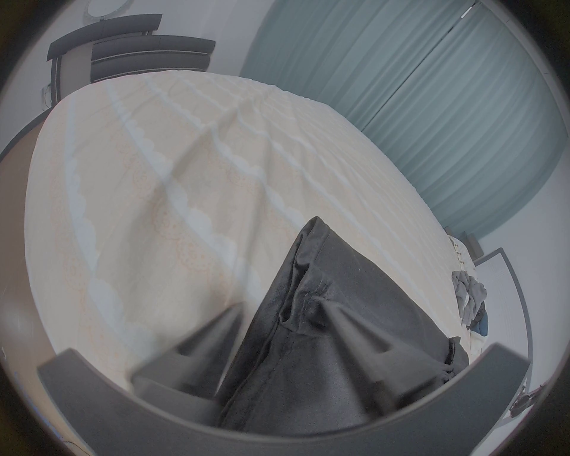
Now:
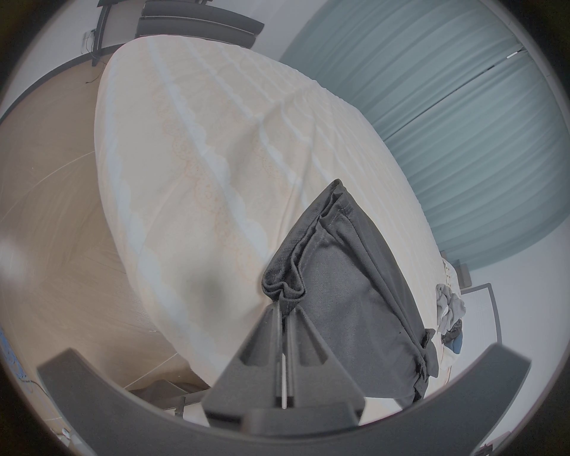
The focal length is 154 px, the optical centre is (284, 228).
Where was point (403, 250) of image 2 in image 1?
[413, 265]
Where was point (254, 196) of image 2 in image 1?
[168, 322]
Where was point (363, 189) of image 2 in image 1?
[352, 210]
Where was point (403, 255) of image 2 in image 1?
[414, 273]
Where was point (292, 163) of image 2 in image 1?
[229, 227]
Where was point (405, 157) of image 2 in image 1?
[388, 142]
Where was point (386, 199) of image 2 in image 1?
[382, 206]
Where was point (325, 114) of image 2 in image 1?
[286, 120]
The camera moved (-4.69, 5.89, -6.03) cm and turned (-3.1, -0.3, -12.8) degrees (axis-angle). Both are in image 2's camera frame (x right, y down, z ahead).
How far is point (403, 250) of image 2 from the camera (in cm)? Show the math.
Same point in image 1: (413, 265)
Lens distortion: too large to triangulate
Depth ≈ 29.5 cm
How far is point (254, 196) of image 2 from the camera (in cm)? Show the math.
Same point in image 1: (168, 322)
Lens distortion: too large to triangulate
Depth ≈ 12.6 cm
